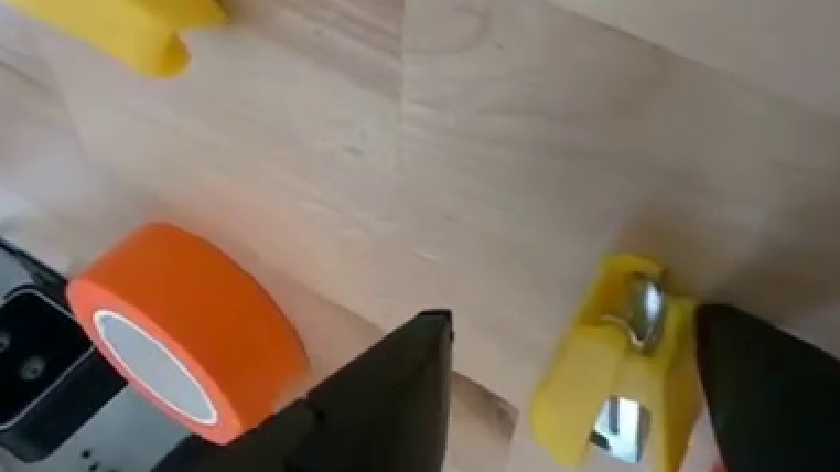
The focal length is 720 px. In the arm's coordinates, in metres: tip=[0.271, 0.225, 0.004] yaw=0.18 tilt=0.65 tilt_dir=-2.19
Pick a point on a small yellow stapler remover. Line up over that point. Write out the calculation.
Small yellow stapler remover: at (620, 389)
Going straight down, the gripper lands at: (576, 334)
Gap right in the image ≈ 0.009 m
Gap up in the image ≈ 0.001 m
Image right, in the arm's axes = (cos(yaw), sin(yaw)) = (cos(0.18), sin(0.18)) = (0.984, 0.179)
Image up, in the arm's axes = (-sin(yaw), cos(yaw)) = (-0.179, 0.984)
Move = gap right × image right + gap up × image up = 0.009 × (0.984, 0.179) + 0.001 × (-0.179, 0.984) = (0.009, 0.003) m
New position = tip + move = (0.271, 0.225) + (0.009, 0.003) = (0.280, 0.228) m
Distance to move = √(0.009² + 0.003²) = 0.009 m
Already lined up (within 0.02 m)? 0.009 < 0.02, so yes
